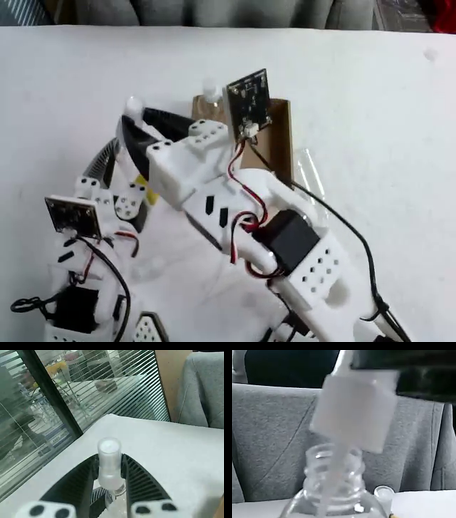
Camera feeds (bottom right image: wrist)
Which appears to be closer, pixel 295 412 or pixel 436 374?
pixel 436 374

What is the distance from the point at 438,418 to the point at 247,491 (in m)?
0.381

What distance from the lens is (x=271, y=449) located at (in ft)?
1.678

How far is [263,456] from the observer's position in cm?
51.5

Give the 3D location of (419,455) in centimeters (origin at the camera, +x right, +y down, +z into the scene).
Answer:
(14.3, 4.2, 57.4)

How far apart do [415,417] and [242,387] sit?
1.012 feet

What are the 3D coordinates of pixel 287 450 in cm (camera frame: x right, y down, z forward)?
(-9.9, 3.0, 51.2)

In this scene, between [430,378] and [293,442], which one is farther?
[293,442]

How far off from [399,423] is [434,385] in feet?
1.431

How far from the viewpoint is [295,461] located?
0.518m

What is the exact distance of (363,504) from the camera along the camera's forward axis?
10.7cm

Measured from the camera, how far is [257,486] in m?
0.530

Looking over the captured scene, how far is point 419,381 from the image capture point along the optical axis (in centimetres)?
11.2

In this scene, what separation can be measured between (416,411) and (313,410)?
0.622 feet

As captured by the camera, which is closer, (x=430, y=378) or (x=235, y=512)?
(x=430, y=378)

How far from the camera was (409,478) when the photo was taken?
0.582m

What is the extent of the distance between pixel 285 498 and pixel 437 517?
0.869 ft

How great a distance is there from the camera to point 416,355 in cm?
7.4

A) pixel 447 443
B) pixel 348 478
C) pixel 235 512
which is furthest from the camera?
pixel 447 443

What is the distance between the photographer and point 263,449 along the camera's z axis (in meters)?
0.512

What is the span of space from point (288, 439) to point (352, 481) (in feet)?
1.363

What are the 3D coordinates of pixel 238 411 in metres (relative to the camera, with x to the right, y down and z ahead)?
(-0.178, -0.039, 0.493)

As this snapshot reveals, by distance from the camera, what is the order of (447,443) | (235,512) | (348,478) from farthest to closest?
(447,443), (235,512), (348,478)
